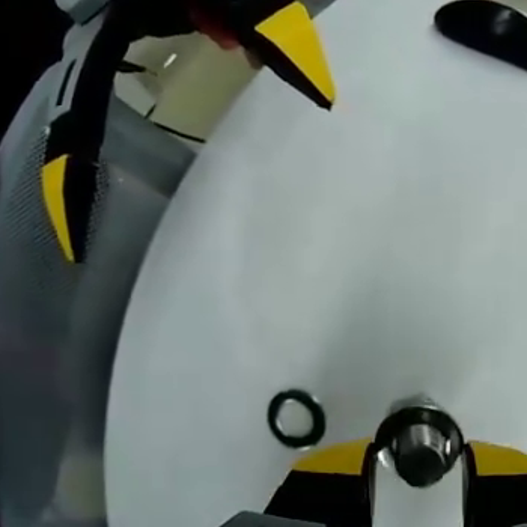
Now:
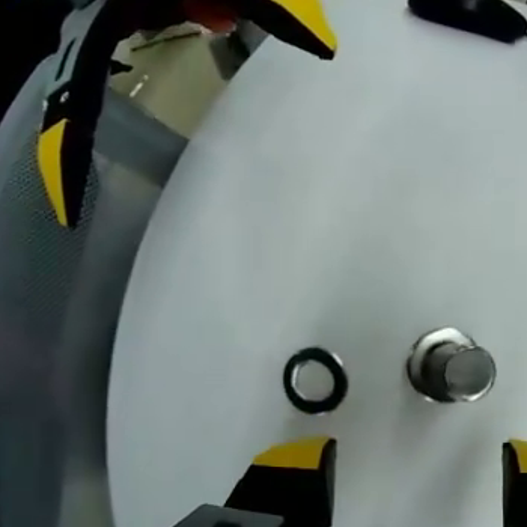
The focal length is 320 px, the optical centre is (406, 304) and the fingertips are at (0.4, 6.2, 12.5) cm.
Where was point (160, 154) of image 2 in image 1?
[167, 166]
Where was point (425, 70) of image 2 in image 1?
[442, 100]
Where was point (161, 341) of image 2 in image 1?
[161, 358]
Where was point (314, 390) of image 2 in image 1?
[295, 428]
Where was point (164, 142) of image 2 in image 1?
[172, 155]
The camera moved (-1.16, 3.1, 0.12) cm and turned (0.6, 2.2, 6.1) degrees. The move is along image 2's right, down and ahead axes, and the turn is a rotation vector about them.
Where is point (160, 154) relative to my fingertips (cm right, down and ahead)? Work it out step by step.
Match in image 1: (167, 166)
Lens distortion: too large to triangulate
Depth by eye ≈ 16.6 cm
Right of the camera ≈ -18.4 cm
Down from the camera ≈ -11.2 cm
From the fingertips = (right, down, depth) − fingertips = (-18.4, -11.2, 16.6) − (0.4, 6.2, 12.5) = (-18.8, -17.4, 4.1) cm
Between the fingers? no
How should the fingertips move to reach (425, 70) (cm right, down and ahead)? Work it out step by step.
Match in image 1: (442, 100)
Lens distortion: too large to triangulate
Depth by eye ≈ 18.8 cm
Right of the camera ≈ 1.4 cm
Down from the camera ≈ -17.2 cm
From the fingertips = (right, down, depth) − fingertips = (1.4, -17.2, 18.8) − (0.4, 6.2, 12.5) = (1.0, -23.4, 6.3) cm
Between the fingers? no
